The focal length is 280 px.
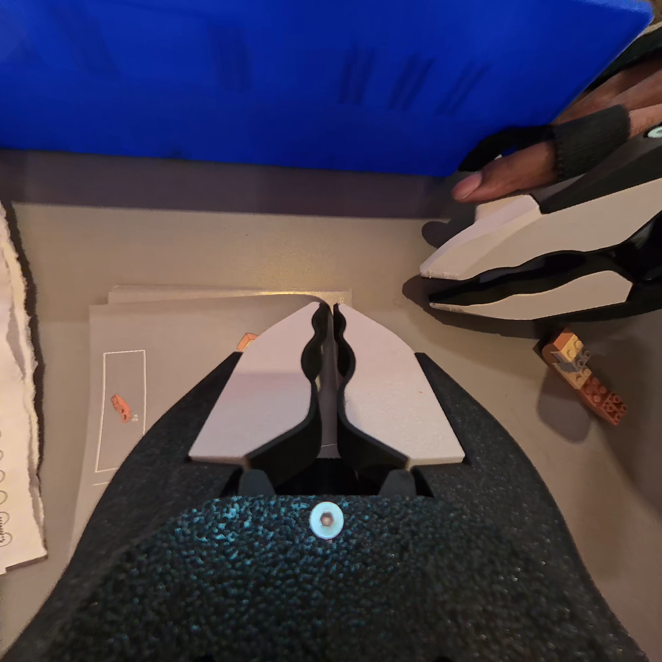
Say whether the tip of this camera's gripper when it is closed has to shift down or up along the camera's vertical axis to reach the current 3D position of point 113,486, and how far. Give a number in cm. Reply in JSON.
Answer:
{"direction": "down", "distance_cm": 4.3}

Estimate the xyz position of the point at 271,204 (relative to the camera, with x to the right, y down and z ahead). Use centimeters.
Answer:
(-3.5, -7.5, 16.4)

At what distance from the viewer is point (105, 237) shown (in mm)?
145

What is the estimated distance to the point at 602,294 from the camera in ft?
0.453

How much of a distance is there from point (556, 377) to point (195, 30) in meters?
0.254

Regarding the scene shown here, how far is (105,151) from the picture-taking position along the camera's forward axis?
0.146 meters

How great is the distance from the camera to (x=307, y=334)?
10.2cm

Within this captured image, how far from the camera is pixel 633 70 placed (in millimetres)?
124

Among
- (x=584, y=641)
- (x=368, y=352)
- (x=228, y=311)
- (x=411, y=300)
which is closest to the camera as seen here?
(x=584, y=641)

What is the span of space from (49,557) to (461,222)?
11.21 inches

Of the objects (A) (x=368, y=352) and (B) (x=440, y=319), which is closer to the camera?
(A) (x=368, y=352)

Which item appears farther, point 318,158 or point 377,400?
point 318,158

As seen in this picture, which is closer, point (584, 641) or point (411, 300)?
point (584, 641)

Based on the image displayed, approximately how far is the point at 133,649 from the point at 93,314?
148 mm

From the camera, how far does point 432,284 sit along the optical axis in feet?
0.585

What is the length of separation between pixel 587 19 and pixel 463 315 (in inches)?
5.06

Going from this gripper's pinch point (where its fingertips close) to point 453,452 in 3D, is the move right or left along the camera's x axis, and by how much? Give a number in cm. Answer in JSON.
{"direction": "right", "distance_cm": 2.9}

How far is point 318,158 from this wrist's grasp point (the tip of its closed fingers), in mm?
91

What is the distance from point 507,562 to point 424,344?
0.444ft

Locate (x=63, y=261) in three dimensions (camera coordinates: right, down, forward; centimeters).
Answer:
(-13.5, -3.5, 14.0)

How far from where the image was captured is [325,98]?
119mm

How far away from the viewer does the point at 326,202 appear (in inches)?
6.75

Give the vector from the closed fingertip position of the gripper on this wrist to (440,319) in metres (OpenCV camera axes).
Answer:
(0.071, 0.004, 0.034)

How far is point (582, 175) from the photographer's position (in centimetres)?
10.5

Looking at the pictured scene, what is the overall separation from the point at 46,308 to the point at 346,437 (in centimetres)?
16.2

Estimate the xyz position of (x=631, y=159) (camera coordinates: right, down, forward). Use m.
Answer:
(0.102, -0.058, 0.094)

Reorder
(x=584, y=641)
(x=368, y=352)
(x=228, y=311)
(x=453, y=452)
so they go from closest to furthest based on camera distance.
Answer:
(x=584, y=641)
(x=453, y=452)
(x=368, y=352)
(x=228, y=311)
